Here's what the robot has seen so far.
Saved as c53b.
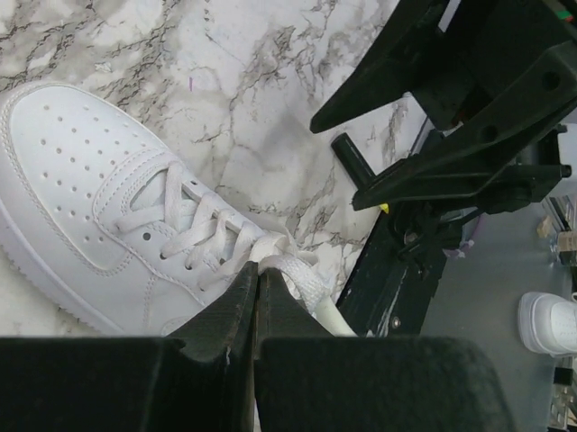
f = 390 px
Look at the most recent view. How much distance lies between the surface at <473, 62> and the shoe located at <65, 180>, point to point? approximately 22.3 cm
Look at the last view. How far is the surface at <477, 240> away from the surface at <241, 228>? approximately 48.3 cm
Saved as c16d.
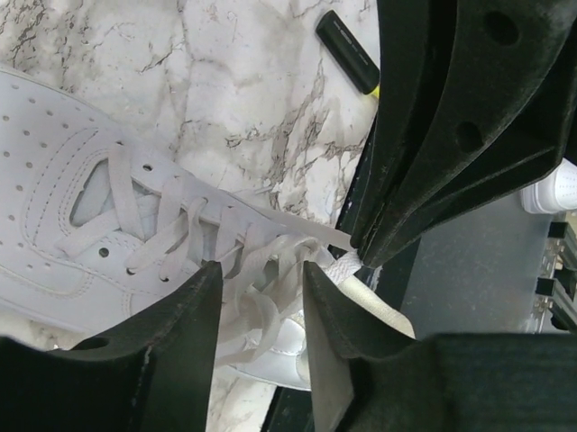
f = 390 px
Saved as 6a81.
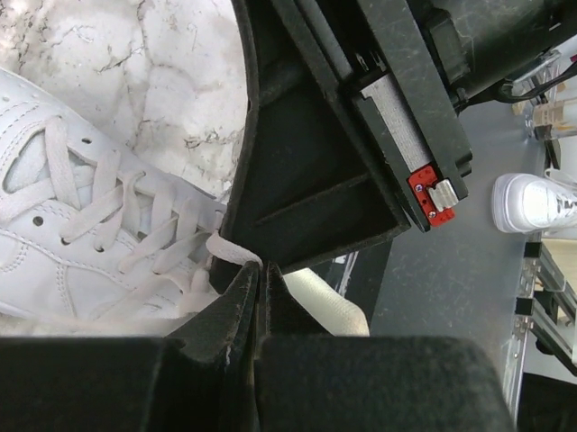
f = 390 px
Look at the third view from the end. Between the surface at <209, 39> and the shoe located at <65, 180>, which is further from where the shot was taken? the surface at <209, 39>
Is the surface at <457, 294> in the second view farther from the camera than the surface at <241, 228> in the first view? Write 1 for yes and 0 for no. 1
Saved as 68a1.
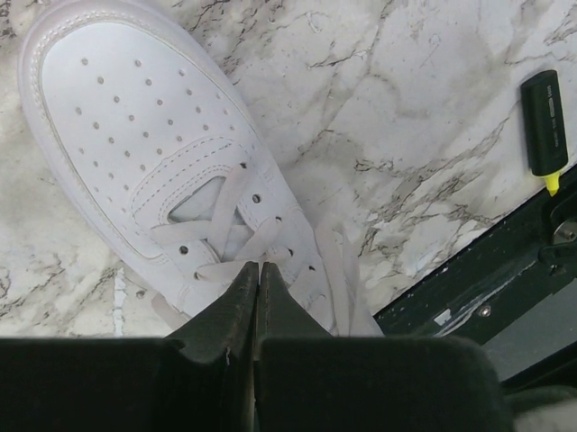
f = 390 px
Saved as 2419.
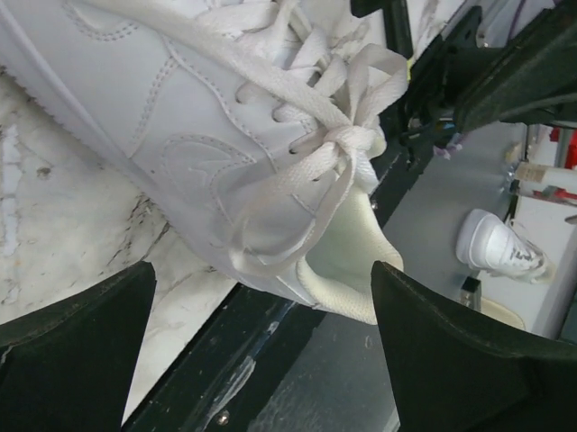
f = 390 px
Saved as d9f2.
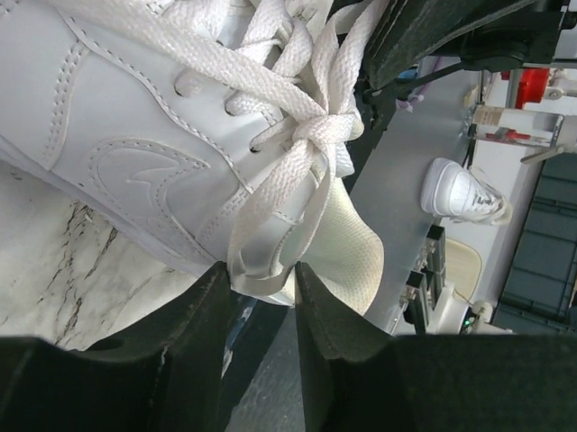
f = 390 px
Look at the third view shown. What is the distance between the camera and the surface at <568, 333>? approximately 83.0 cm
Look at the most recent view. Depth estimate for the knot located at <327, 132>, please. approximately 11.0 cm
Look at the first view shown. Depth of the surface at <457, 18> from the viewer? approximately 21.9 cm
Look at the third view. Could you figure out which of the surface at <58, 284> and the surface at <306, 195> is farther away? the surface at <58, 284>
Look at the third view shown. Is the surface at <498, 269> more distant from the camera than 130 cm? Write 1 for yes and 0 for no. 0
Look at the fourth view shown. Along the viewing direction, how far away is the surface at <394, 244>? approximately 29.6 cm
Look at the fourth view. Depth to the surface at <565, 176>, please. approximately 32.3 cm
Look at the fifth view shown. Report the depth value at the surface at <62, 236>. approximately 18.3 cm
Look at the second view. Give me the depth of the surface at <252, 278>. approximately 16.5 cm
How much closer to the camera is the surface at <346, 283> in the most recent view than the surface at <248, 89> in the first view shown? 14.9 cm
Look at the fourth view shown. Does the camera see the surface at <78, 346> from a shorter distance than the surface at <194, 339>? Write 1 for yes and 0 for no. 1
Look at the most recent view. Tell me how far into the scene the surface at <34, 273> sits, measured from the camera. approximately 16.6 cm
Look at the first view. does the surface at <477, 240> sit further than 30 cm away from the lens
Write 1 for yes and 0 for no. 1
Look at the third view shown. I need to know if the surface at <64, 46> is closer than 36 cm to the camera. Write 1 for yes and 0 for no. 1
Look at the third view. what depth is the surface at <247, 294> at approximately 10.6 cm
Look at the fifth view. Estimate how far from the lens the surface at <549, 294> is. approximately 212.5 cm
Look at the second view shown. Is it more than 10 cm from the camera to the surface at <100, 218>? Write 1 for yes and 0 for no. 1
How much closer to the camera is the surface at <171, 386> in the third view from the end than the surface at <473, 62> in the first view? 18.0 cm
